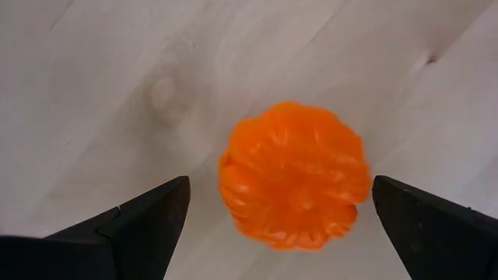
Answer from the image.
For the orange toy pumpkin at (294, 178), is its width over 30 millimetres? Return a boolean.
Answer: true
